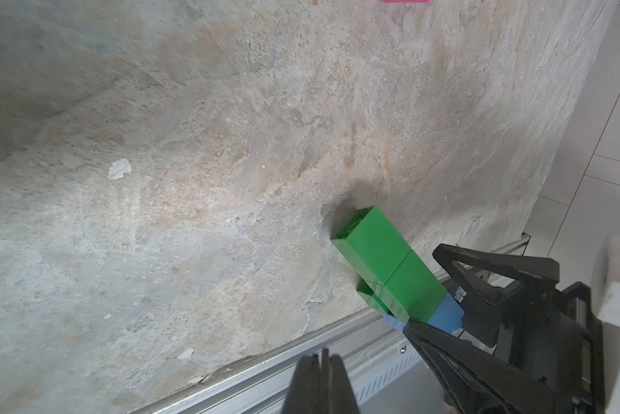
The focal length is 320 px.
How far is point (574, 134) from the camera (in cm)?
62.7
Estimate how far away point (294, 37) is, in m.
0.157
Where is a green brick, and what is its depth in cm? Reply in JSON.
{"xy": [369, 240], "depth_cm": 21.6}
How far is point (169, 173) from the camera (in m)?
0.141
